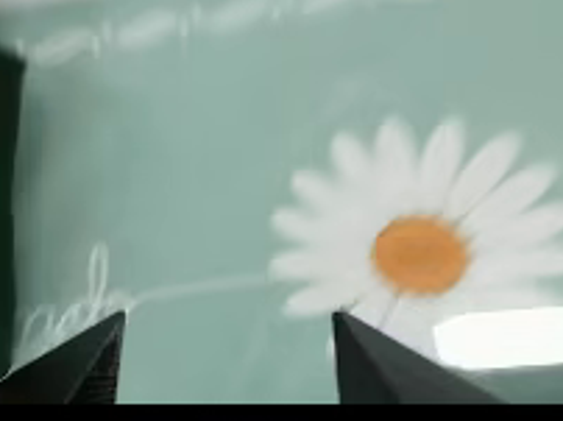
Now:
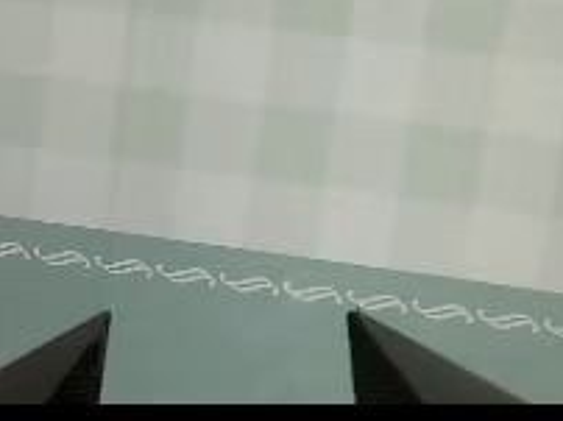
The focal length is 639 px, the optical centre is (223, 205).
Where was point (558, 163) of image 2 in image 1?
out of view
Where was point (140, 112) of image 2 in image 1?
out of view
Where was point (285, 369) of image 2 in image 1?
[98, 155]
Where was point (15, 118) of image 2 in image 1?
out of view
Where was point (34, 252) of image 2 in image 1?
out of view
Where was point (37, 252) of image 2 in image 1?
out of view
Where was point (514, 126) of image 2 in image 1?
out of view
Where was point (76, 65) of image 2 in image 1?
out of view
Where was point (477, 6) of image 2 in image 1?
out of view
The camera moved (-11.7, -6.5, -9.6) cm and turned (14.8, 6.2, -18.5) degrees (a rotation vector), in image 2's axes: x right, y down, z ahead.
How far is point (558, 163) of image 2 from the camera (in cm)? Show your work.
In image 1: out of view, so can't triangulate
Depth by eye ≈ 33.8 cm
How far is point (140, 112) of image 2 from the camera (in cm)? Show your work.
In image 1: out of view, so can't triangulate
Depth by eye ≈ 34.9 cm
